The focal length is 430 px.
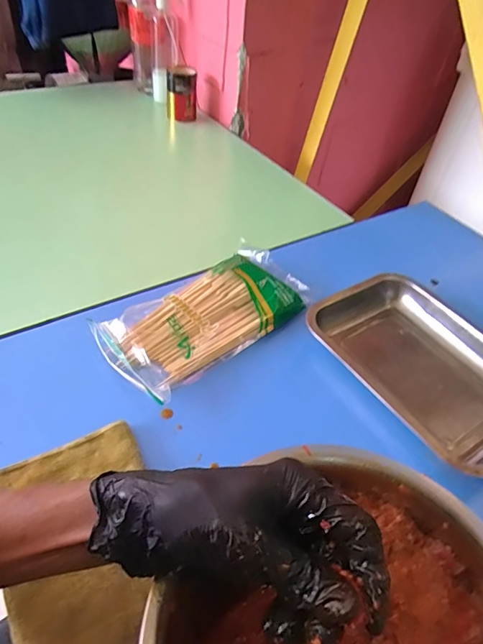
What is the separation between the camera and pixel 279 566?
0.212 meters

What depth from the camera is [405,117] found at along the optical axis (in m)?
1.235

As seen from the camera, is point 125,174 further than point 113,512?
Yes

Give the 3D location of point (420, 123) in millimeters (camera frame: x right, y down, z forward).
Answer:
(531, -586, 1275)

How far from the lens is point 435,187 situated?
1.210 meters

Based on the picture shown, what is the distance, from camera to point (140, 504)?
23.5 centimetres

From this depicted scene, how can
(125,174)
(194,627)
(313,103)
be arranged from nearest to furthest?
(194,627), (313,103), (125,174)

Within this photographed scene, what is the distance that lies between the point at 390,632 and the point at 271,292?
14.70 inches

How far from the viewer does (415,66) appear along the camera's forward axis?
1.116 m

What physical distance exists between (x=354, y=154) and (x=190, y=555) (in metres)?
1.243

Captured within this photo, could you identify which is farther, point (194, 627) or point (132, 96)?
point (132, 96)

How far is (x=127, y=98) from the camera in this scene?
1143mm

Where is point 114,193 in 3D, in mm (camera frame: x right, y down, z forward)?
(-426, -431, 1448)

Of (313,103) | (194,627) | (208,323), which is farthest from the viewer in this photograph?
(313,103)

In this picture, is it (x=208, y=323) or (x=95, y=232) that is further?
(x=95, y=232)

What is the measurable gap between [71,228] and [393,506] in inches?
59.40

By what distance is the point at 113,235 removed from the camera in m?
1.616

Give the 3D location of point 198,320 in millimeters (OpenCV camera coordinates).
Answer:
(-52, -2, 523)

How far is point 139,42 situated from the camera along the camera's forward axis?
3.277ft

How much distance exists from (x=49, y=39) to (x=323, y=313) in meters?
0.939

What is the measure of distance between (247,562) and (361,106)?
1.186 meters

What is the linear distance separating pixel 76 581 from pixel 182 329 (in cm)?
26.9

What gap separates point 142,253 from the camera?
1673 mm
